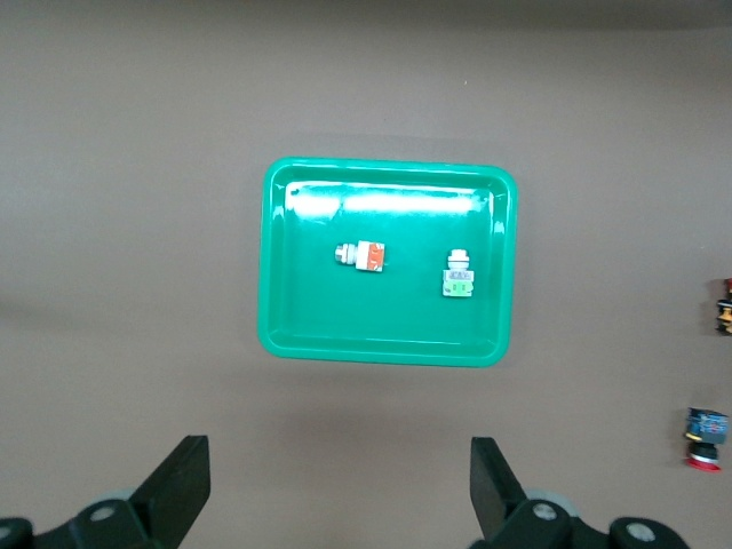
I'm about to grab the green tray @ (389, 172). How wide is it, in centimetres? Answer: about 33cm
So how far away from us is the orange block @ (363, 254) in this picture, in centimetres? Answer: about 59cm
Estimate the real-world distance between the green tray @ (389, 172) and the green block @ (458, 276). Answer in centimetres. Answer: about 16cm
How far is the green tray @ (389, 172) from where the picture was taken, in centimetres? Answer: about 58cm
